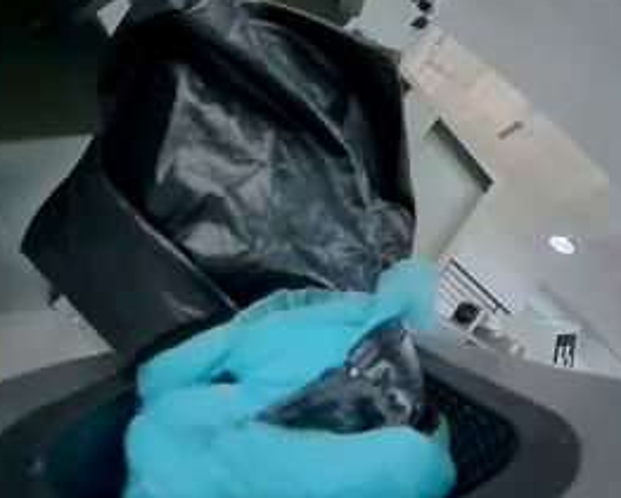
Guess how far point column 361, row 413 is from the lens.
9 cm
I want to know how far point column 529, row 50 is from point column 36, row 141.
219 cm
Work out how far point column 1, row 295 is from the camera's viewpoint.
23 cm
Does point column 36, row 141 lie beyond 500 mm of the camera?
No
